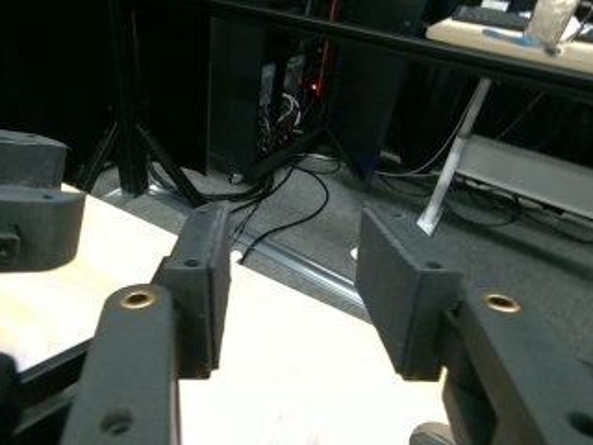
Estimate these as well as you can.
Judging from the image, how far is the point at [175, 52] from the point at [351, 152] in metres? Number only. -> 0.80
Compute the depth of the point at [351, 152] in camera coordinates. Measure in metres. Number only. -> 1.70
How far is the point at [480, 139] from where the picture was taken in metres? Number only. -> 1.41
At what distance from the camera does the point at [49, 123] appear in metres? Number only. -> 1.17
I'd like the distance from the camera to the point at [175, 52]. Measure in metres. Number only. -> 1.25
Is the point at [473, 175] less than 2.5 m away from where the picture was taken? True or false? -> true
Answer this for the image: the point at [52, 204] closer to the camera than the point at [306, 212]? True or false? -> true
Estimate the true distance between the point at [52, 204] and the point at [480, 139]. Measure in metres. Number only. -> 1.50
